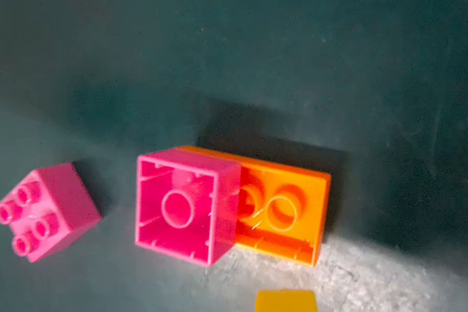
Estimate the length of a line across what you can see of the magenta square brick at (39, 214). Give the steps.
Actual span ≈ 3.9 cm
Opposite edges: (11, 230), (85, 189)
Span in the image = √((85 - 11)² + (230 - 189)²) = 85 px
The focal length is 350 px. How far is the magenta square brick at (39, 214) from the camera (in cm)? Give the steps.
Distance = focal length × actual span / span in the image = 350 × 3.9 / 85 = 16.1 cm
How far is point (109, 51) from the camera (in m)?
0.164
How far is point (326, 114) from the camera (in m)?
0.137
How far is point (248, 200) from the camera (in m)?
0.137
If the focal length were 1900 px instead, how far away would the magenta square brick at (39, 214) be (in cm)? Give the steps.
Distance = focal length × actual span / span in the image = 1900 × 3.9 / 85 = 87.2 cm
